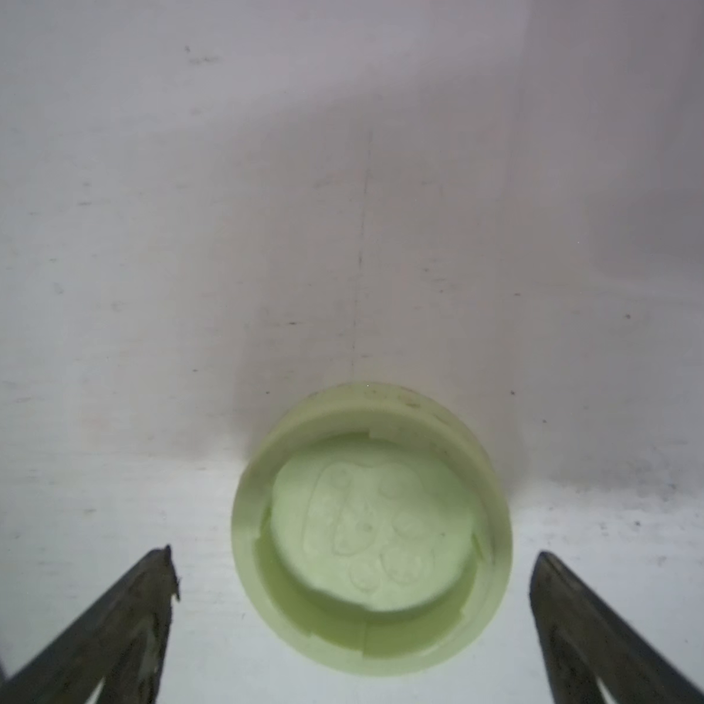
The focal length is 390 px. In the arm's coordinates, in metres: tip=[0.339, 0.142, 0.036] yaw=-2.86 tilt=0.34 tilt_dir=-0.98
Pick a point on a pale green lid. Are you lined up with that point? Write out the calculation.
Pale green lid: at (372, 530)
Going straight down, the gripper lands at: (360, 519)
Offset right in the picture ≈ 0.003 m
Offset up in the picture ≈ -0.003 m
Picture right, in the arm's axes = (cos(yaw), sin(yaw)) = (cos(-2.86), sin(-2.86)) = (-0.961, -0.278)
Picture up, in the arm's axes = (-sin(yaw), cos(yaw)) = (0.278, -0.961)
Move = offset right × picture right + offset up × picture up = 0.003 × (-0.961, -0.278) + (-0.003) × (0.278, -0.961) = (-0.004, 0.002) m
Goal = tip + move = (0.339, 0.142) + (-0.004, 0.002) = (0.335, 0.144) m
Distance to move = √((-0.004)² + 0.002²) = 0.004 m
Lined up (within 0.02 m)? 0.004 < 0.02, so yes
